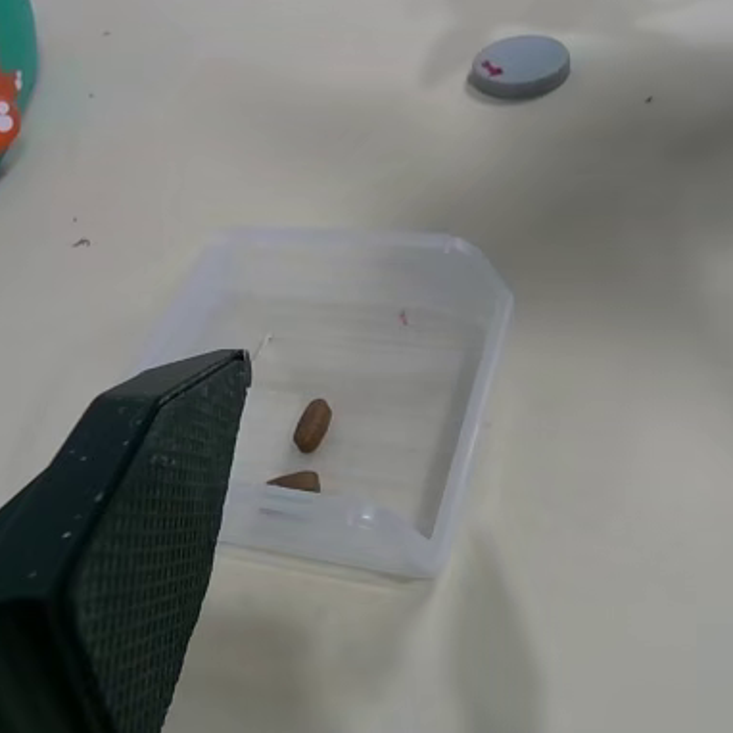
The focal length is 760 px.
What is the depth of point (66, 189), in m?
0.403
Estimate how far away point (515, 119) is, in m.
0.372
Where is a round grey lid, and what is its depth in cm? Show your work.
Pixel: (520, 66)
Endpoints: (472, 67), (568, 67)
Apparent span = 568 − 472 = 96 px
Real span ≈ 5.1 cm
Distance = focal length × real span / apparent span = 760 × 5.1 / 96 = 40.4 cm
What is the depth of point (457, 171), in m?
0.349
